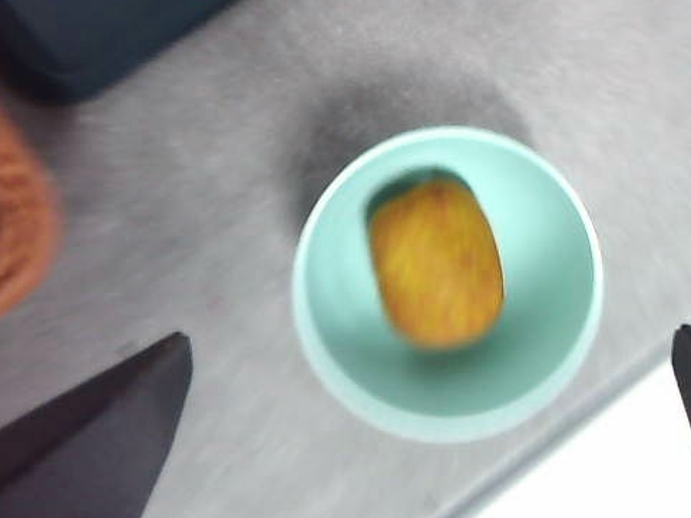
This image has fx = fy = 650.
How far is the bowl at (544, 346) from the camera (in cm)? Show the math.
Real size ≈ 12.5 cm
Edge pixels: (293, 284), (602, 284)
Size in pixels = 602 - 293 = 309 px
Depth = focal length * real size / size in pixels = 650 * 12.5 / 309 = 26.3 cm
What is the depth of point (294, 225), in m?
0.305
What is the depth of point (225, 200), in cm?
30.1
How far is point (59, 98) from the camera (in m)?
0.289
